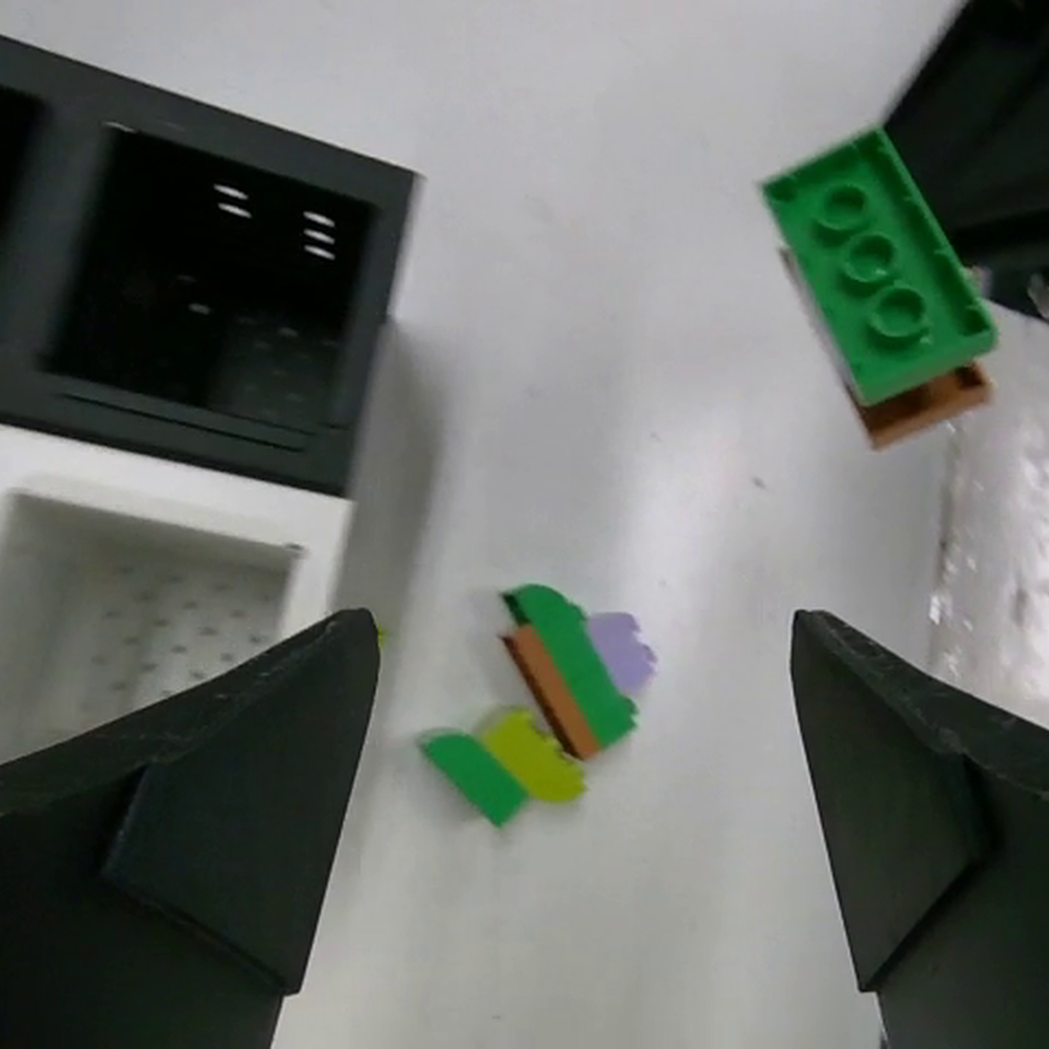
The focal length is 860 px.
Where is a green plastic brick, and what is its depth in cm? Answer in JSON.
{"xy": [899, 307], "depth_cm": 19.3}
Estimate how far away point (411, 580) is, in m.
0.38
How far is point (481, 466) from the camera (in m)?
0.40
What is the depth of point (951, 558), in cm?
47.3
